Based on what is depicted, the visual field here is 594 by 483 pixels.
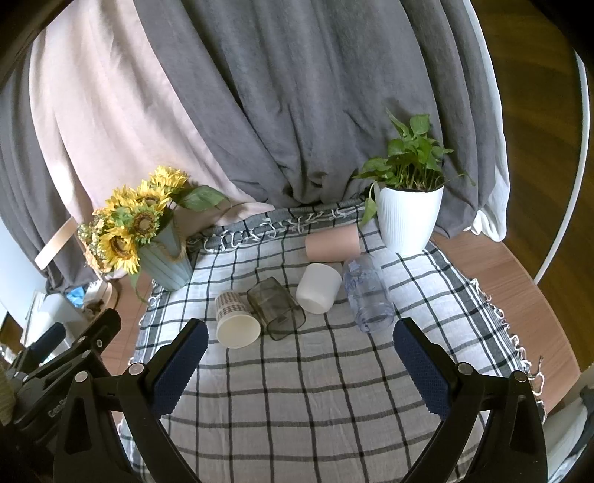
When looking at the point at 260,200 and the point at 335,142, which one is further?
the point at 260,200

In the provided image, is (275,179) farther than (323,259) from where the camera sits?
Yes

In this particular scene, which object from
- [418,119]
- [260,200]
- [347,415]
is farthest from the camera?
[260,200]

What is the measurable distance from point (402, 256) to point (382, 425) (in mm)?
326

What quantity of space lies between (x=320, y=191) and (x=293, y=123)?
194 mm

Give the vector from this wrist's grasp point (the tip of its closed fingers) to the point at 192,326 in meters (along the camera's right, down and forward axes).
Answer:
(-0.050, -0.003, -0.036)

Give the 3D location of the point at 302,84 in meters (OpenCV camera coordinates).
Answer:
(0.006, -0.308, 0.333)

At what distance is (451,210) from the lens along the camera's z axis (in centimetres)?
43.2

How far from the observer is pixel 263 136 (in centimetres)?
43.8

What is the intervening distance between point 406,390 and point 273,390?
19.2 centimetres

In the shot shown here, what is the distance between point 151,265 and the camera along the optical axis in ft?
1.37

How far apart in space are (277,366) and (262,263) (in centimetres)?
24.7

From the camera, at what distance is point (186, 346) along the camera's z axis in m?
0.08

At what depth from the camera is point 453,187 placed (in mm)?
400

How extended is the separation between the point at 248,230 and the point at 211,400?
0.41 metres

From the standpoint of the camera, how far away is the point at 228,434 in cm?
24.4

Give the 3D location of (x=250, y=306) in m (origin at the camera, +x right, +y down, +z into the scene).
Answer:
(-0.081, 0.089, 0.373)

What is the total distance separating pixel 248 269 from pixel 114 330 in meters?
0.39

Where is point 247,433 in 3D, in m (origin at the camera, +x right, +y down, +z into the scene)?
(-0.072, 0.254, 0.243)

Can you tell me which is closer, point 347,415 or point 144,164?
point 347,415

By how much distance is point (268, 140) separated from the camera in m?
0.45

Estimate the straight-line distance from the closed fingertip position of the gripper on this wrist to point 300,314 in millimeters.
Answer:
266

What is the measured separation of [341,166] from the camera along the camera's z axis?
46.3 centimetres

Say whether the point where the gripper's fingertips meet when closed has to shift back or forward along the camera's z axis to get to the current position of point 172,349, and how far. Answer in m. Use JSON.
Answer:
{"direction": "back", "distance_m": 0.053}

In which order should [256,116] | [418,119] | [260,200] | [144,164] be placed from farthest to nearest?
[260,200], [144,164], [256,116], [418,119]

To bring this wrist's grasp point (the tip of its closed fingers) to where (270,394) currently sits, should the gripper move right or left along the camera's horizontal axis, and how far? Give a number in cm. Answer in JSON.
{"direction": "left", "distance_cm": 4.3}

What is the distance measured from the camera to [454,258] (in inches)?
15.87
